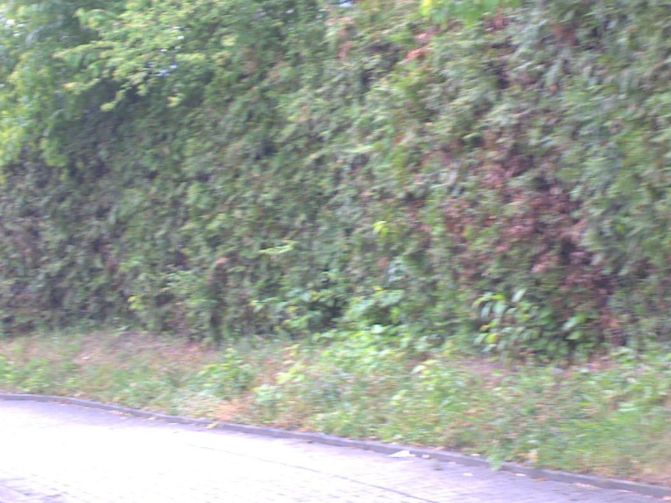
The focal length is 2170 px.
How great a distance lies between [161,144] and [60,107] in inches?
78.2

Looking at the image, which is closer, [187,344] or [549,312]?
[549,312]

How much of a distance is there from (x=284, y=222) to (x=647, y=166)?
6.42 m

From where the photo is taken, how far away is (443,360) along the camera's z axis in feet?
48.1

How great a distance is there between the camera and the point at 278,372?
56.3 ft

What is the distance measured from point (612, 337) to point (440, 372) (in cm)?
220

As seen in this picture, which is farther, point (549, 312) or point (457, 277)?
point (457, 277)

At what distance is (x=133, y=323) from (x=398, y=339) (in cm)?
686

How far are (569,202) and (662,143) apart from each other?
1.66 metres

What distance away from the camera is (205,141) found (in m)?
19.1

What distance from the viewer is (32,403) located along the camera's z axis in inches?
846

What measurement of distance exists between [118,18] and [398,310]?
4.84 metres

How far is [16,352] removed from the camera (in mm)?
23571

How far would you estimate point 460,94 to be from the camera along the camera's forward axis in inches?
533

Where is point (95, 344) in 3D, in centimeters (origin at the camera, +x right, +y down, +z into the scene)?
(-241, 94, 2187)

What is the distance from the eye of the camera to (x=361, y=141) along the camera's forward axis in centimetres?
1596

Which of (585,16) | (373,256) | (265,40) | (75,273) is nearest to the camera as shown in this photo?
(585,16)

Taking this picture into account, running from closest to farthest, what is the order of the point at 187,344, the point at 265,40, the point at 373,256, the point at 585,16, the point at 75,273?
the point at 585,16, the point at 373,256, the point at 265,40, the point at 187,344, the point at 75,273

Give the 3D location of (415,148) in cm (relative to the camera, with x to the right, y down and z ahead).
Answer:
(54, -68, 1448)

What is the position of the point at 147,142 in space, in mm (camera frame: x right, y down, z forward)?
(-1748, -1001, 20241)

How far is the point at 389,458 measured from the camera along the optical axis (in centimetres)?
1334

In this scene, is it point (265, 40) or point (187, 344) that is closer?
point (265, 40)

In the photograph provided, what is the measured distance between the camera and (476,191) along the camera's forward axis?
1354cm
